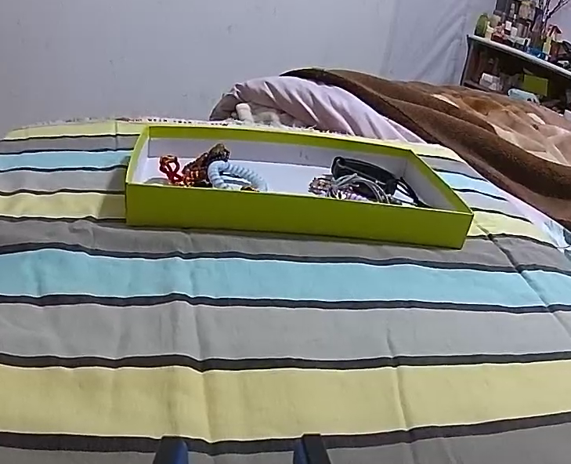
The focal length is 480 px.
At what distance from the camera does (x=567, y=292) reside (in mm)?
362

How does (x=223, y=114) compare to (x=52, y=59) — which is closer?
(x=223, y=114)

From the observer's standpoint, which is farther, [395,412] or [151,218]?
[151,218]

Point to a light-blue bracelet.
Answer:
[238, 175]

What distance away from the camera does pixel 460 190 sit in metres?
0.508

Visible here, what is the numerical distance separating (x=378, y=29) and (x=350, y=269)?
6.066 ft

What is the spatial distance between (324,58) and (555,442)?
1774 mm

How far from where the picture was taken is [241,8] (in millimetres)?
1484

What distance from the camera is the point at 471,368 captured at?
0.854 ft

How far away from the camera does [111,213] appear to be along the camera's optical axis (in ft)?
1.158

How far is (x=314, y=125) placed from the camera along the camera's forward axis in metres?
0.815

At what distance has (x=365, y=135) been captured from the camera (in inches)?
29.71

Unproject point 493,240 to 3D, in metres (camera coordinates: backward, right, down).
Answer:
(-0.415, 0.192, 0.001)

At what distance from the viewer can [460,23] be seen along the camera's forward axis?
2222 millimetres

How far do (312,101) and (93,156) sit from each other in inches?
18.16

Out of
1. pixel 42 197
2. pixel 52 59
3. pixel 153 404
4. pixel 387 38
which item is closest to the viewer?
pixel 153 404

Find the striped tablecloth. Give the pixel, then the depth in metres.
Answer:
[230, 328], 0.258 metres

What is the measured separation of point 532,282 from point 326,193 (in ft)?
0.633

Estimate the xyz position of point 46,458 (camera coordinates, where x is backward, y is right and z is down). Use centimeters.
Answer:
(-16.2, -9.7, 9.0)

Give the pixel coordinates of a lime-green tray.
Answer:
(293,218)
